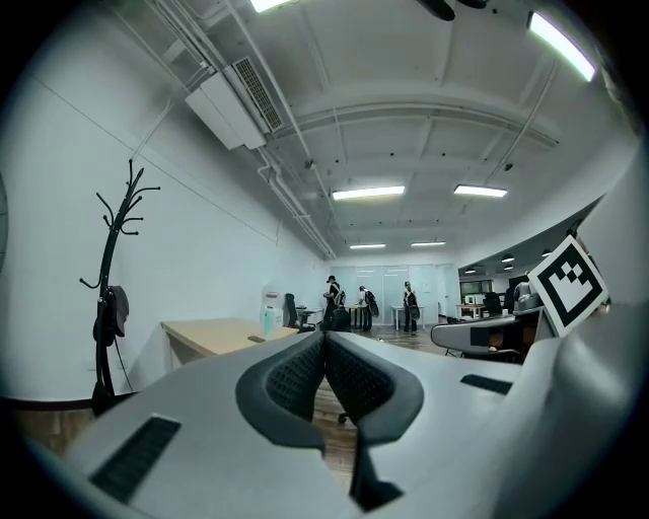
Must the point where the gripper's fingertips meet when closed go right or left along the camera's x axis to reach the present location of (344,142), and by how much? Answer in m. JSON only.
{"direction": "right", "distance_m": 0.367}

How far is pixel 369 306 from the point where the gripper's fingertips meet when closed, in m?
5.096

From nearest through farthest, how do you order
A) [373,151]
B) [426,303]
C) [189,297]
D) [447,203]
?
1. [189,297]
2. [373,151]
3. [447,203]
4. [426,303]

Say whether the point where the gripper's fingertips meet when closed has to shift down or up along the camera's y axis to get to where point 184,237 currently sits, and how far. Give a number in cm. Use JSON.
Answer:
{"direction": "up", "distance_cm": 28.5}

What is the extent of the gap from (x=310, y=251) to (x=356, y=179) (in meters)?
2.869

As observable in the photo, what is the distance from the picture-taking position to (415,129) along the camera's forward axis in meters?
2.074

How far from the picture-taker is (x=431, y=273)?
5.799 m

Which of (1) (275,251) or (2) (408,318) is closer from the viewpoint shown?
(1) (275,251)

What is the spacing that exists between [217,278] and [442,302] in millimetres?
7529

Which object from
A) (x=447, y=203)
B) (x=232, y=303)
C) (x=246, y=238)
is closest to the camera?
(x=232, y=303)

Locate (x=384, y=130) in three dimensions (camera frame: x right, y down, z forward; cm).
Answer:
(108.3, -230.7, 220.8)

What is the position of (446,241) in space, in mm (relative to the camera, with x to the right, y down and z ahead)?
(5514, -747, 5915)

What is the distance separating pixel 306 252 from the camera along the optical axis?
509.5cm

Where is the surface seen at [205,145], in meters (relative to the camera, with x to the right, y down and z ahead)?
(-1.605, -1.524, 1.495)

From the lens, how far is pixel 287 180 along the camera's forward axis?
271.2cm

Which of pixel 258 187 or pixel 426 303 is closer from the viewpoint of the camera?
pixel 258 187

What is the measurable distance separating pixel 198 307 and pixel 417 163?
15.436 ft

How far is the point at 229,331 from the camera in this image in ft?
4.268

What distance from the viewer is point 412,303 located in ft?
16.455

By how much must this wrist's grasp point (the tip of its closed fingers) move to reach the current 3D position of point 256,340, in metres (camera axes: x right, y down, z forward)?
(-0.607, 0.664, 1.087)

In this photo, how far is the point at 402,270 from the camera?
619.3cm

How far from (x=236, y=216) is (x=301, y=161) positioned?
6.034 feet

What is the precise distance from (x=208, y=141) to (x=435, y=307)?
26.873 feet

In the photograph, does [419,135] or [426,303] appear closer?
[419,135]

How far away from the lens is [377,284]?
6.333 metres

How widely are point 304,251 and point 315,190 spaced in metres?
1.937

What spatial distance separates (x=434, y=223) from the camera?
5.326 meters
